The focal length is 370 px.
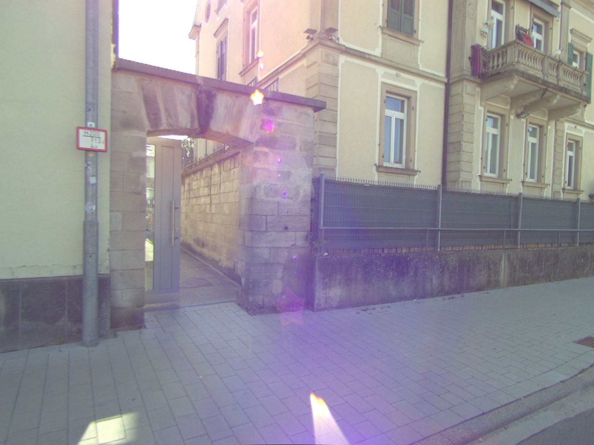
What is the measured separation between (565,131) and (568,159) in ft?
4.13

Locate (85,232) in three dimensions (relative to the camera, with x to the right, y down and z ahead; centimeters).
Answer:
(-203, 10, 347)

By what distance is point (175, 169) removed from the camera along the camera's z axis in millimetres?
4975

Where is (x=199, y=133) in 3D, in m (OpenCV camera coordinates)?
(-1.26, -1.10, 4.67)

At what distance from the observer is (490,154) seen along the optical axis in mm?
12666

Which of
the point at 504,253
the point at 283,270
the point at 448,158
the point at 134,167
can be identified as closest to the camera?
the point at 134,167

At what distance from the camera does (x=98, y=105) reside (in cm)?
362

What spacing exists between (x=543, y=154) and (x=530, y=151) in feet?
1.45

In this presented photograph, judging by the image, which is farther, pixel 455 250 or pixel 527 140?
pixel 527 140

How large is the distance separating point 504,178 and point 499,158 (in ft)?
2.20

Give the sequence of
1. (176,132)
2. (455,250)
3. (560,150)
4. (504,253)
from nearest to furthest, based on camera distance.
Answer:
(176,132) → (455,250) → (504,253) → (560,150)

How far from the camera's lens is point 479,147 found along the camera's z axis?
11.7 meters

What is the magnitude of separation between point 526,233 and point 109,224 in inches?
327

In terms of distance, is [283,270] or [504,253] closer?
[283,270]

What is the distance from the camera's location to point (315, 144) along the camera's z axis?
9006 millimetres

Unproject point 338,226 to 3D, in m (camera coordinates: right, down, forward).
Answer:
(0.60, 0.05, 5.35)

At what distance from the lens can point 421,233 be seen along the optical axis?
21.1ft

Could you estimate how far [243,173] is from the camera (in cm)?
483

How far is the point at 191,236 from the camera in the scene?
9.55m

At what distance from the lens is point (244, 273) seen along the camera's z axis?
4.72m

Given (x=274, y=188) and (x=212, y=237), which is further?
(x=212, y=237)

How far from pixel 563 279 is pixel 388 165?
4770 millimetres

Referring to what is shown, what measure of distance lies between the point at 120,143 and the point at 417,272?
15.7 feet
